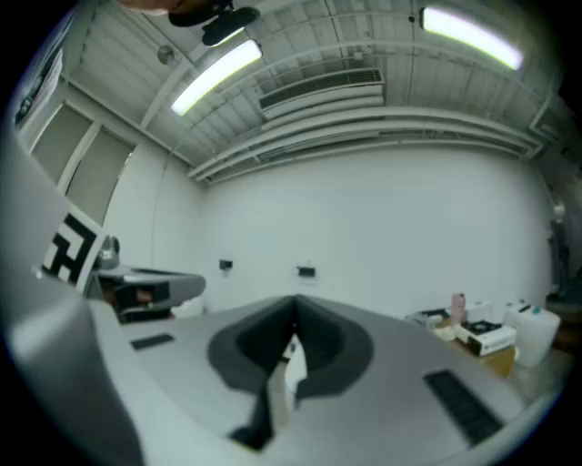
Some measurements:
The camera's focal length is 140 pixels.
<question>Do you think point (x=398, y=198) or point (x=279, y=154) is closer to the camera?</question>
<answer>Of point (x=398, y=198) and point (x=279, y=154), the one in front from the camera's view is point (x=398, y=198).</answer>
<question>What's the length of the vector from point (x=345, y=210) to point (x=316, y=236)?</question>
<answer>The distance from point (x=345, y=210) to point (x=316, y=236) is 0.41 m.</answer>
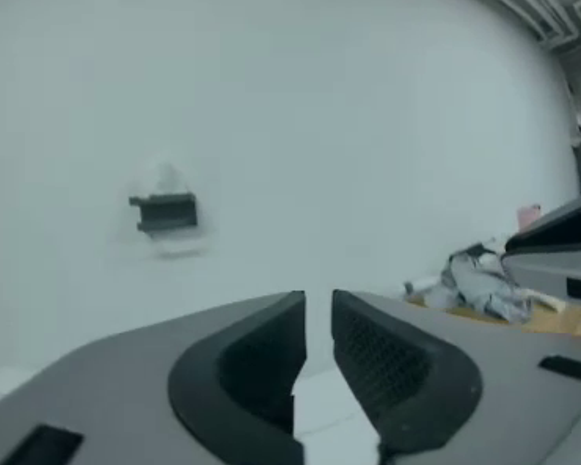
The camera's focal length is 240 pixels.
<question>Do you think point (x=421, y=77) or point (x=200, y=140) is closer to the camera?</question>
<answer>Of point (x=421, y=77) and point (x=200, y=140), the one in front from the camera's view is point (x=200, y=140).</answer>
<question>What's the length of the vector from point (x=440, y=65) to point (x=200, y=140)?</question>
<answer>The distance from point (x=440, y=65) to point (x=200, y=140) is 1.27 m.</answer>
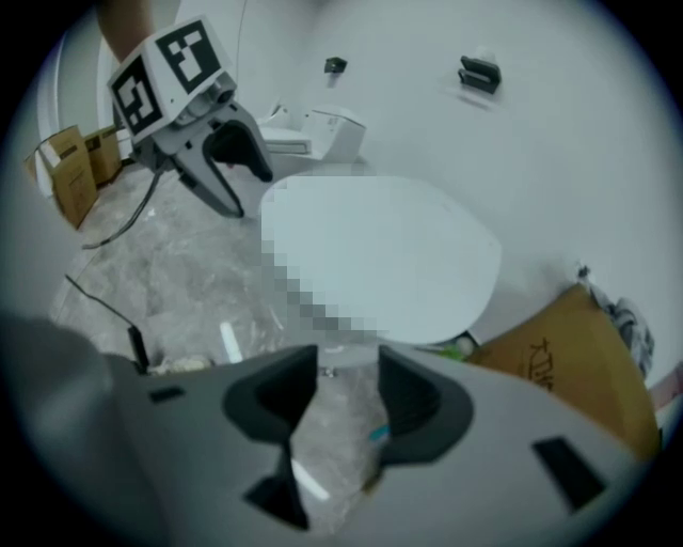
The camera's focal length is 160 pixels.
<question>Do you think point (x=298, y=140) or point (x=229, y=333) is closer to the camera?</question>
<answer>Of point (x=298, y=140) and point (x=229, y=333), the one in front from the camera's view is point (x=229, y=333).</answer>
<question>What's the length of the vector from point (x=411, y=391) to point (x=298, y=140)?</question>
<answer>The distance from point (x=411, y=391) to point (x=298, y=140) is 0.88 m.</answer>
